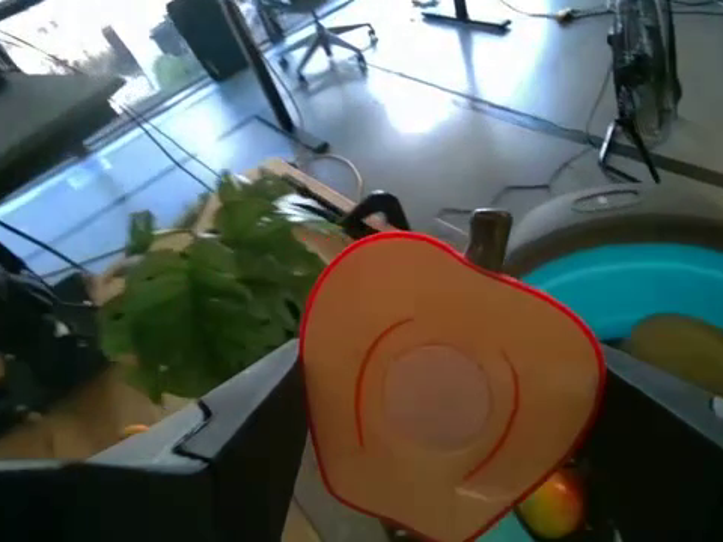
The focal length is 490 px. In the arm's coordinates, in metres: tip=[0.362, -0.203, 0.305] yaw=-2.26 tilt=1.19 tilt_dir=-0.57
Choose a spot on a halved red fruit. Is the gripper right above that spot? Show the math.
Halved red fruit: at (445, 375)
Going straight down, the gripper lands at: (447, 353)
Gap right in the image ≈ 0.003 m
Gap up in the image ≈ -0.017 m
Image right, in the arm's axes = (cos(yaw), sin(yaw)) = (cos(-2.26), sin(-2.26)) = (-0.636, -0.772)
Image up, in the arm's axes = (-sin(yaw), cos(yaw)) = (0.772, -0.636)
Move = gap right * image right + gap up * image up = 0.003 * (-0.636, -0.772) + (-0.017) * (0.772, -0.636) = (-0.015, 0.008) m
Goal = tip + move = (0.362, -0.203) + (-0.015, 0.008) = (0.347, -0.195) m
Length of the move = sqrt((-0.015)^2 + 0.008^2) = 0.017 m
Lined up (within 0.02 m)? 0.017 < 0.02, so yes
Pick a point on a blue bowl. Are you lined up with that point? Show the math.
Blue bowl: at (692, 294)
Going straight down, the gripper lands at: (447, 353)
Gap right in the image ≈ 0.103 m
Gap up in the image ≈ 0.099 m
Image right, in the arm's axes = (cos(yaw), sin(yaw)) = (cos(-2.26), sin(-2.26)) = (-0.636, -0.772)
Image up, in the arm's axes = (-sin(yaw), cos(yaw)) = (0.772, -0.636)
Move = gap right * image right + gap up * image up = 0.103 * (-0.636, -0.772) + 0.099 * (0.772, -0.636) = (0.011, -0.142) m
Goal = tip + move = (0.362, -0.203) + (0.011, -0.142) = (0.373, -0.345) m
Length of the move = sqrt(0.011^2 + (-0.142)^2) = 0.142 m
Lined up (within 0.02 m)? 0.142 >= 0.02, so no
